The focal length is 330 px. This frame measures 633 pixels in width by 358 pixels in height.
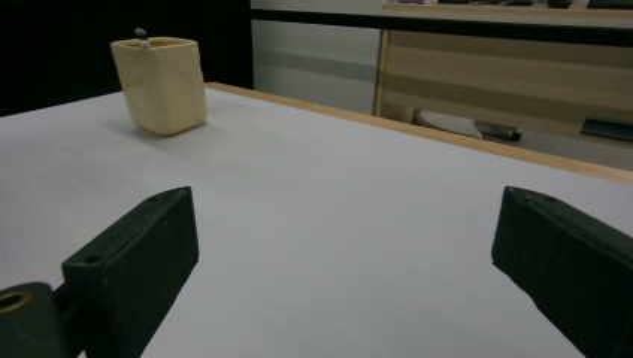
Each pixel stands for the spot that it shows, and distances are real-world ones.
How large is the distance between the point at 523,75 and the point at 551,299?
1.412 meters

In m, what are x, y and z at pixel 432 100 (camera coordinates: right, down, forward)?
(0.517, -0.347, 1.439)

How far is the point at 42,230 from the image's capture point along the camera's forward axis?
0.253 m

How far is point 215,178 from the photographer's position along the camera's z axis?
329 millimetres

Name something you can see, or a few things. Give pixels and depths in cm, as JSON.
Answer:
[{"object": "cream cup", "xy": [160, 85], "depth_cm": 38.4}]

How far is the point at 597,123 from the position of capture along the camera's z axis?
1148 mm

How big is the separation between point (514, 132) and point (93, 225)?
2.142 m

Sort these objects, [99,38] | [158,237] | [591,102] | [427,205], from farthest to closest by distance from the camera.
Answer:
[591,102]
[99,38]
[427,205]
[158,237]

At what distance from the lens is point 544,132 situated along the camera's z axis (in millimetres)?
1256

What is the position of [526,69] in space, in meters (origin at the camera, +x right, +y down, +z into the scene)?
(0.780, -0.406, 1.194)

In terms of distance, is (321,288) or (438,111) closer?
(321,288)

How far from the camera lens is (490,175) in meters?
0.343

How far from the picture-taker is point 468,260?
0.232 meters

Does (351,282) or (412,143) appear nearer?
(351,282)

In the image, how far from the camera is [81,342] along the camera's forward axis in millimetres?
59

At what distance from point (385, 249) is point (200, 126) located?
32.8 cm

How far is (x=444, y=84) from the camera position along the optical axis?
1.378 meters

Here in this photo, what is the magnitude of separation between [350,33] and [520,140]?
1219 mm
